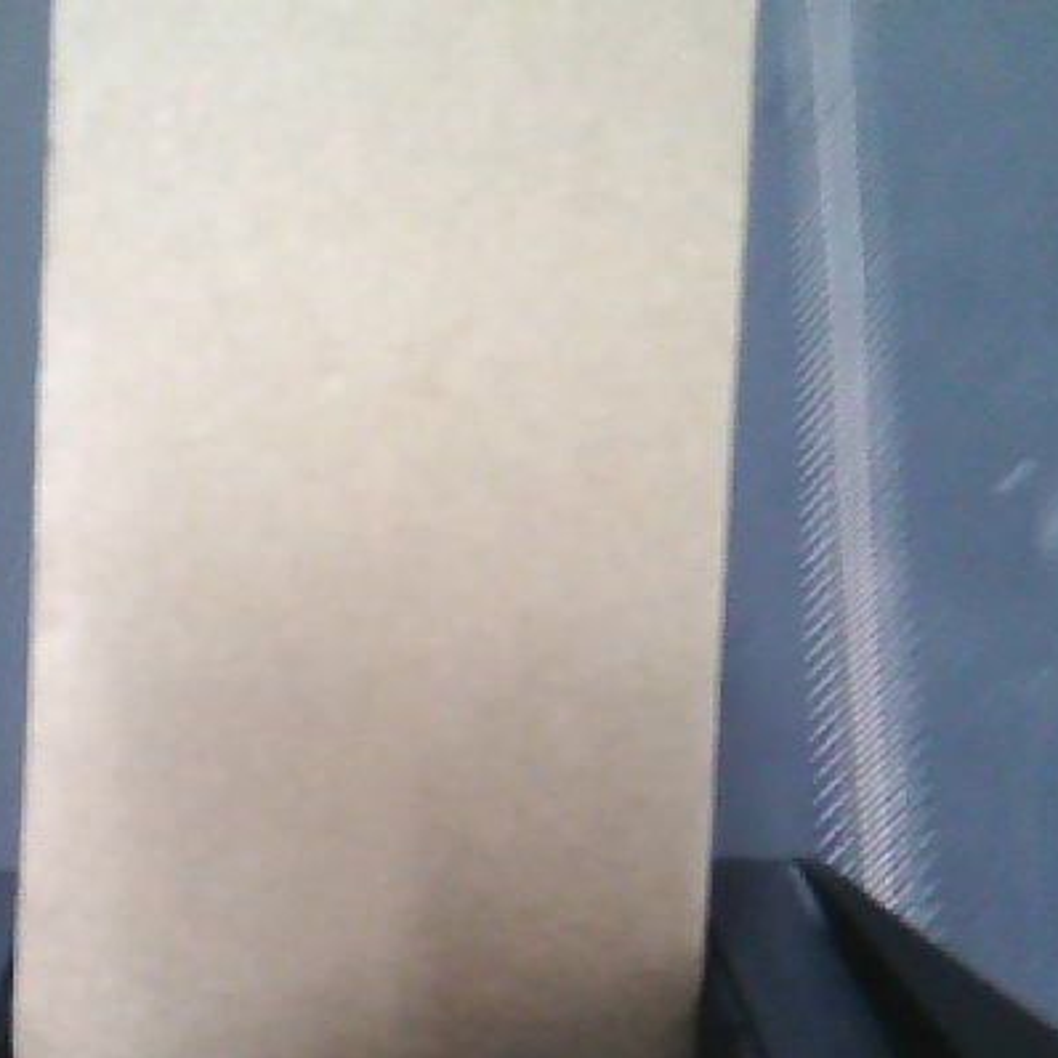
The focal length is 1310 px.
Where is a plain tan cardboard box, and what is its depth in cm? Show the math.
Pixel: (389, 259)
Edges: (34, 623), (717, 649)
Size in the image = √((717 − 34)² + (649 − 623)²) = 683 px
Physical size ≈ 4.3 cm
Distance from the camera = focal length × physical size ÷ size in the image = 1310 × 4.3 ÷ 683 = 8.2 cm
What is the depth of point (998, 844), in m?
0.384
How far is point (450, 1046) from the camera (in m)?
0.083
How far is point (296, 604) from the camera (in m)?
0.082
